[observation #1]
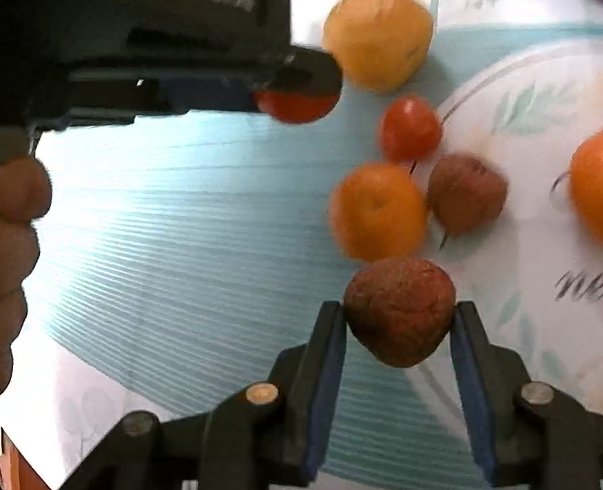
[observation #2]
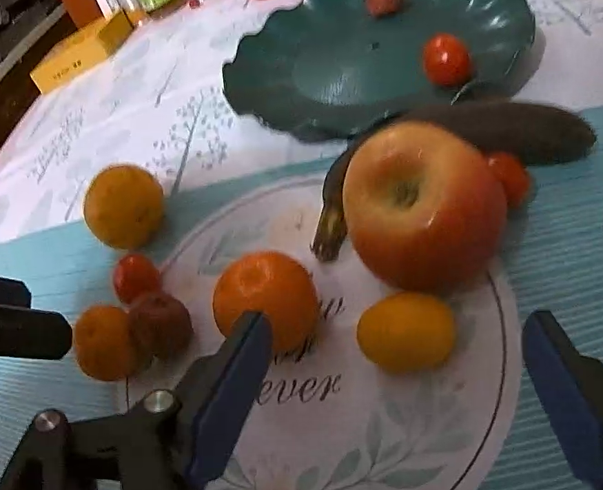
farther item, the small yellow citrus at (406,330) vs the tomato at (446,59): tomato
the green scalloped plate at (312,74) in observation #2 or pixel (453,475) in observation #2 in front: pixel (453,475) in observation #2
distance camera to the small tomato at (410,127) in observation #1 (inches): 6.7
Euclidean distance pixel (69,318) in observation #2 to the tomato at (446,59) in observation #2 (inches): 11.7
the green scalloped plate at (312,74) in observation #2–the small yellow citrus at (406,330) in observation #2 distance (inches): 8.9
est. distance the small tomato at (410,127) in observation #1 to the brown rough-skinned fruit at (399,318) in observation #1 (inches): 3.8
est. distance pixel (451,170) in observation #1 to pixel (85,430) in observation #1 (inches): 11.7
